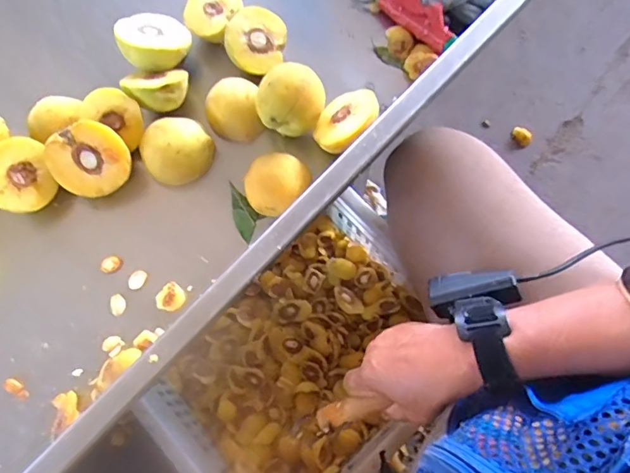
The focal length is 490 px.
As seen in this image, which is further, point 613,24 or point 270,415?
point 613,24

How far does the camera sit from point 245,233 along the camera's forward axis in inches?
18.04

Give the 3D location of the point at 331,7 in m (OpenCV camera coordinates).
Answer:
(0.018, -0.248, 0.530)

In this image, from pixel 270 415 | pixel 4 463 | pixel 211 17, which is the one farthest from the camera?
pixel 270 415

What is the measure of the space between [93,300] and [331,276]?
32.0 centimetres

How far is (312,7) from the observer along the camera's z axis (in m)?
0.531

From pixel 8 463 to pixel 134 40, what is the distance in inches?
15.25

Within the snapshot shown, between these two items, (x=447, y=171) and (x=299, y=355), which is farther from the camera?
(x=299, y=355)

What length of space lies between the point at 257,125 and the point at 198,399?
378mm

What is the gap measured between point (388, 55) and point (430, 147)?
12.0 cm

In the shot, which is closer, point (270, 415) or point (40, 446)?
point (40, 446)

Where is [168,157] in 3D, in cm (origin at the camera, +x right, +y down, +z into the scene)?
(-13.3, -7.2, 44.4)

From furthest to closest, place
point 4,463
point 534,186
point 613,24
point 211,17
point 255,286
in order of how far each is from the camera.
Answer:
point 613,24 → point 534,186 → point 255,286 → point 211,17 → point 4,463

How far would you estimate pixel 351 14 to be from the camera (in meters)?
0.529

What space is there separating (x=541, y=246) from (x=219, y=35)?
367mm

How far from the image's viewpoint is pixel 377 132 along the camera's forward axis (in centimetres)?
42.6

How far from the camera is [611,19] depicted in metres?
1.040

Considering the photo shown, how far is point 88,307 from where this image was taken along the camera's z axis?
436 millimetres

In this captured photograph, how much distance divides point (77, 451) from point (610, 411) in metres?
0.361

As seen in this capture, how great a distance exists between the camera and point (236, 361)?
650 mm

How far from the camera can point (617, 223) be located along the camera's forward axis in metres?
0.934

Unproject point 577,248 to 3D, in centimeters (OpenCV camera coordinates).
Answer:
(23.8, 1.1, 44.4)

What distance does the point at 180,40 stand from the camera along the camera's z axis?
476 mm
